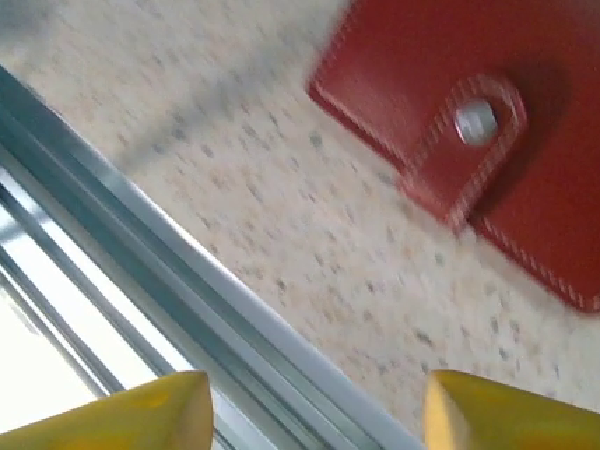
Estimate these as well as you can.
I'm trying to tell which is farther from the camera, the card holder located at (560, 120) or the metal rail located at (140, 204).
The metal rail
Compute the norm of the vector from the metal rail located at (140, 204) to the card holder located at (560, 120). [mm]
169 mm
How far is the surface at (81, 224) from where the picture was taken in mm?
256 mm
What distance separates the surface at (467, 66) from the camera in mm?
136 mm
